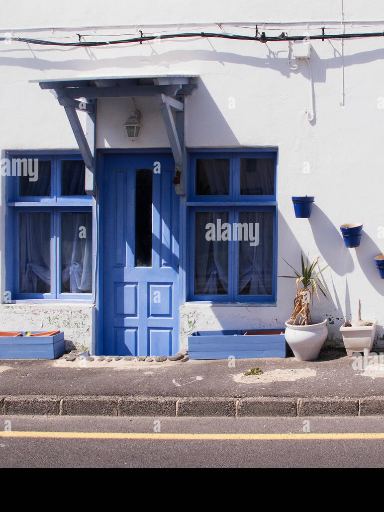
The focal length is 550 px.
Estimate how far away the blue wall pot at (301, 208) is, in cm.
709.8
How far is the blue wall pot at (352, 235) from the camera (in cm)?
706.2
